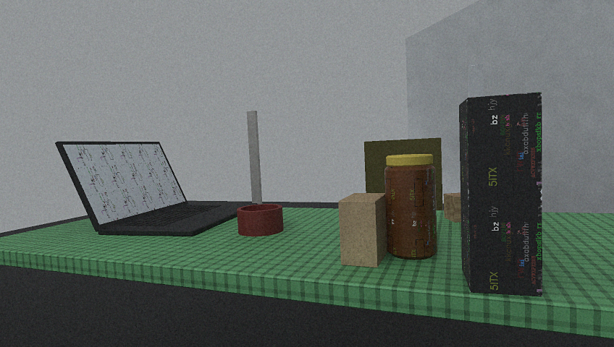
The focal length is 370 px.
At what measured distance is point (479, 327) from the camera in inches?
63.94

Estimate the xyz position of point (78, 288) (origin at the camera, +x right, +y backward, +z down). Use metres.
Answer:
(-1.465, -2.356, 0.736)

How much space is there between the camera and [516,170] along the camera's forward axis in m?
0.373

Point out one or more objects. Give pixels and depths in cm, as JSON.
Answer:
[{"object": "box", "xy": [363, 229], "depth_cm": 49.1}, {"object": "jar", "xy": [410, 206], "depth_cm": 50.3}, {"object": "laptop", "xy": [136, 191], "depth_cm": 93.1}]

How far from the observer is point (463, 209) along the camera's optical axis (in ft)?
1.443

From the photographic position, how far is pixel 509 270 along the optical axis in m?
0.383

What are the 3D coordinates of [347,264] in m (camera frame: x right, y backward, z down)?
(0.055, -0.503, 0.125)

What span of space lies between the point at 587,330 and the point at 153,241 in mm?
663

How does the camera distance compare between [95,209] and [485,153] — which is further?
[95,209]

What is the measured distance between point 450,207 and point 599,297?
38.9 centimetres

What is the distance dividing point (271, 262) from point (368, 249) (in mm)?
144

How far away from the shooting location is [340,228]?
503 millimetres

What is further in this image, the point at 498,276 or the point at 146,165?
the point at 146,165

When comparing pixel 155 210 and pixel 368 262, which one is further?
pixel 155 210

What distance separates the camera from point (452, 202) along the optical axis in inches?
29.12

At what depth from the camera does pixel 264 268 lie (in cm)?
50.9

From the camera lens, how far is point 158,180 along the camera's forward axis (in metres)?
1.028

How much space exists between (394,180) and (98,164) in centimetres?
70.2
